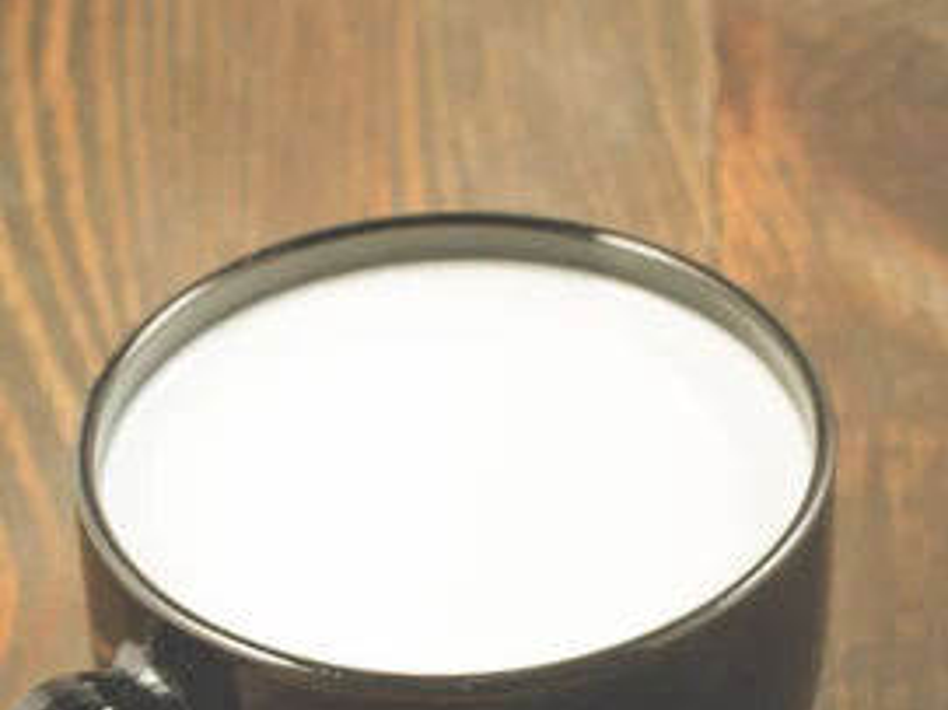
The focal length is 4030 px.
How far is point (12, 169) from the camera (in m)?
0.689
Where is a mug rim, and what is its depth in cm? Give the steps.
Pixel: (428, 246)
Opposite edges: (78, 435), (827, 393)
Apparent size = √((827 − 78)² + (435 − 393)²) = 750 px
Actual size ≈ 9.7 cm
Depth = focal length × actual size ÷ apparent size = 4030 × 9.7 ÷ 750 = 52.1 cm
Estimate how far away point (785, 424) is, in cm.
50.9
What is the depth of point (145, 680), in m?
0.475
